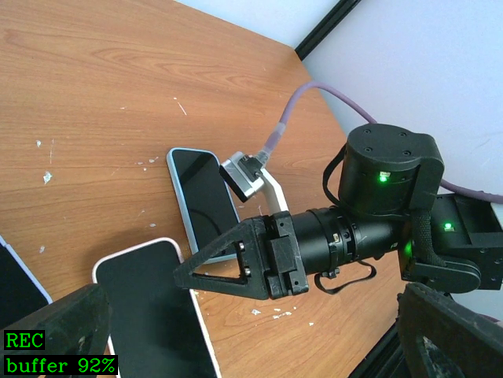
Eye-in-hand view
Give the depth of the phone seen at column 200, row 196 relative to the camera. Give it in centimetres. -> 37.6
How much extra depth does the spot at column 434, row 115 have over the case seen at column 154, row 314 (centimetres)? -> 41.4
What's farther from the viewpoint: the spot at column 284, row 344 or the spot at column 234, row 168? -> spot at column 284, row 344
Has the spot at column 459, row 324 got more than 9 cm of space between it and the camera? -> no
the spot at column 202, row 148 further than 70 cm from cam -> no
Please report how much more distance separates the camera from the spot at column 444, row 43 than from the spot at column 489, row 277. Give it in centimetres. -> 42.3
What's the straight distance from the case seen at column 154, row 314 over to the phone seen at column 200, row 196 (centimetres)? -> 14.7
